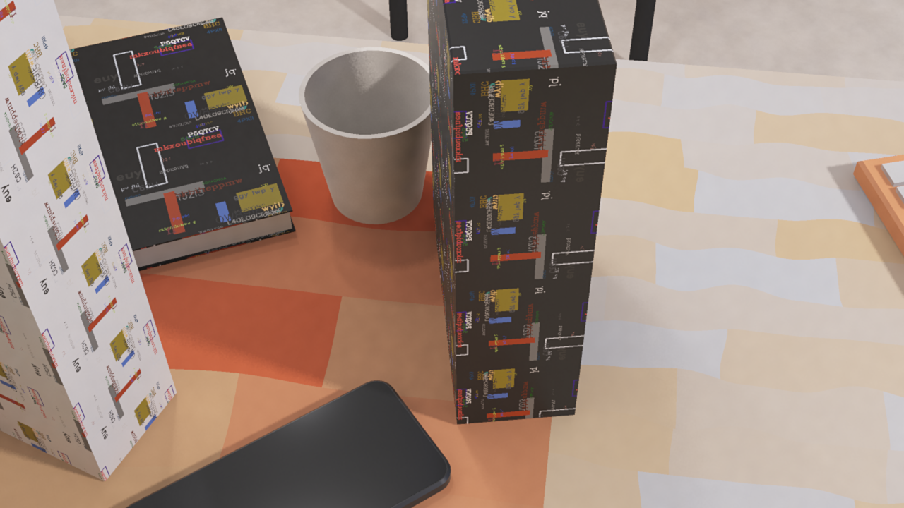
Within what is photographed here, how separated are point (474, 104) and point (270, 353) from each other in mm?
235

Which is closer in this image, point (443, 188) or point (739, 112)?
point (443, 188)

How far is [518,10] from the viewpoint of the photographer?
0.440 m

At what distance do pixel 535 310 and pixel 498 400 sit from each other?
2.69 inches

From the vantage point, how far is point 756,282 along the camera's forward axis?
641 mm

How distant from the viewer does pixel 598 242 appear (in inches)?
26.05

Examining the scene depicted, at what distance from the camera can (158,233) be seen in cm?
64.5

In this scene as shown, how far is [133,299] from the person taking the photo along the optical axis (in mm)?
530

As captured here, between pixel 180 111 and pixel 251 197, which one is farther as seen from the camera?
pixel 180 111

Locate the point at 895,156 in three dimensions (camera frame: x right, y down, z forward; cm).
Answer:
(25.7, -5.6, 68.5)

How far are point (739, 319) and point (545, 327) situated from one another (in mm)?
145

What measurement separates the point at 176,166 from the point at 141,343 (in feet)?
0.531

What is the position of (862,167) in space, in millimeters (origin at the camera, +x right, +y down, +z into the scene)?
(236, -50, 682)

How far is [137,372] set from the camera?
55.3 centimetres

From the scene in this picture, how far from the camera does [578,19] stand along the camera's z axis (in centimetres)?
43.6

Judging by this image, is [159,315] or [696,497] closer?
[696,497]

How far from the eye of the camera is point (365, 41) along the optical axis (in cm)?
78.4
